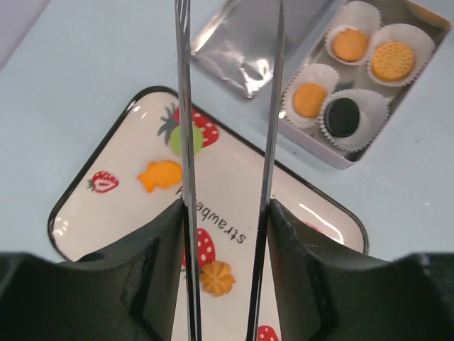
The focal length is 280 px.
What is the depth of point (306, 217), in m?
0.336
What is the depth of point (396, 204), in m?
0.326
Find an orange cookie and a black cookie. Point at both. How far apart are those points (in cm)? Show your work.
Orange cookie: at (309, 96), depth: about 34.4 cm
Black cookie: at (342, 110), depth: about 32.1 cm
Gap in the image plane: about 3.9 cm
Depth gap = 34.4 - 32.1 = 2.3 cm
Total distance = sqrt(gap in the image plane^2 + depth gap^2) = sqrt(3.9^2 + 2.3^2) = 4.5 cm
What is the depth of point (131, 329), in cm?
7.1
